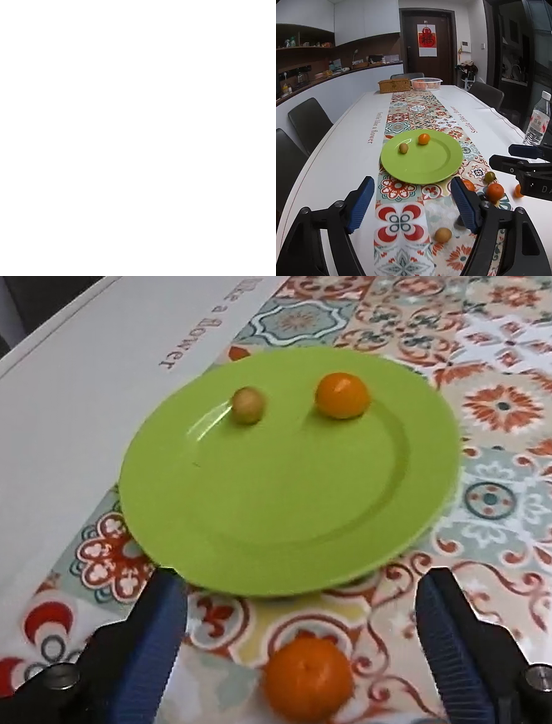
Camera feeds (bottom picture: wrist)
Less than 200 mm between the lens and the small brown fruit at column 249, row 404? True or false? false
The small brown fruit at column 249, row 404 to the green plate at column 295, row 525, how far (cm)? Best guess: 10.1 cm.
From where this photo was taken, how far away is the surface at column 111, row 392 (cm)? The camera is 43.8 cm from the surface at column 111, row 392.
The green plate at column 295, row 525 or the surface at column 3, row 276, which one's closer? The green plate at column 295, row 525.
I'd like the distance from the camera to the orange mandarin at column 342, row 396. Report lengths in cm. It's 33.7 cm away.
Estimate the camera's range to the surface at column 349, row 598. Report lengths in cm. Maybe 26.4 cm.
